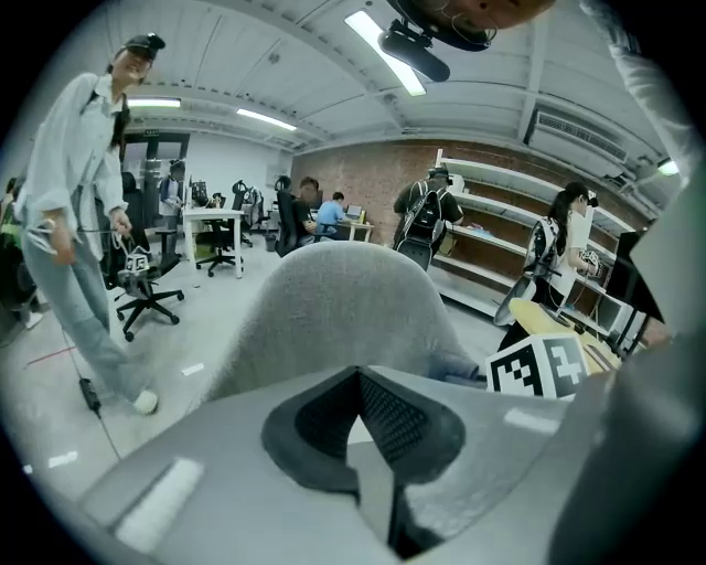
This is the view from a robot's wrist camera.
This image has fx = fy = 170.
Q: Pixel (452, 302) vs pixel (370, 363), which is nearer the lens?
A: Pixel (370, 363), by the look of it.
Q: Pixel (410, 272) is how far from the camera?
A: Roughly 0.26 meters from the viewpoint.
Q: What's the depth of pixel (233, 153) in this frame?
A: Approximately 2.95 meters.
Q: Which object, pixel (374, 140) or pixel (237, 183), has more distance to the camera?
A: I think pixel (374, 140).
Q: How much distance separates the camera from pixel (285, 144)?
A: 3.53 meters.
